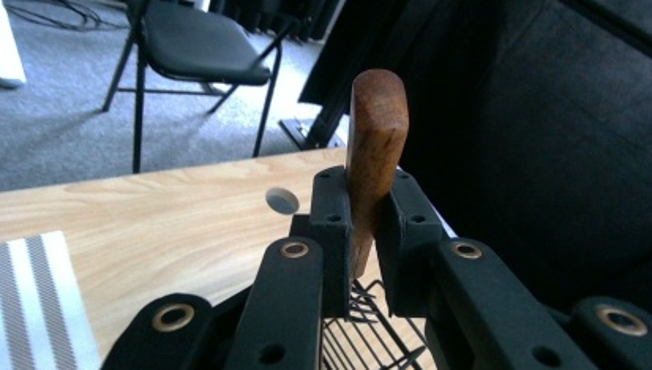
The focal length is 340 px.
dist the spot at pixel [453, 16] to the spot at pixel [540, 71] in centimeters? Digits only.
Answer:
41.2
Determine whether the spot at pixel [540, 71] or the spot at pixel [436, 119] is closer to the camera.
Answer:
spot at pixel [540, 71]
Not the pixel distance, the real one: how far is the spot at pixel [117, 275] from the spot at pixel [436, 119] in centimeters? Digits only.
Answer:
134.0
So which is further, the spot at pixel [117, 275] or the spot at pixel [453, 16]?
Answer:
spot at pixel [453, 16]
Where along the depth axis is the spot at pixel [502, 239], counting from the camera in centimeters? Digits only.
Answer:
126.1
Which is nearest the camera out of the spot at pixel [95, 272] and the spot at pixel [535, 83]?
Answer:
spot at pixel [95, 272]
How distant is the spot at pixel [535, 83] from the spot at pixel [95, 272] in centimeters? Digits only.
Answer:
132.4
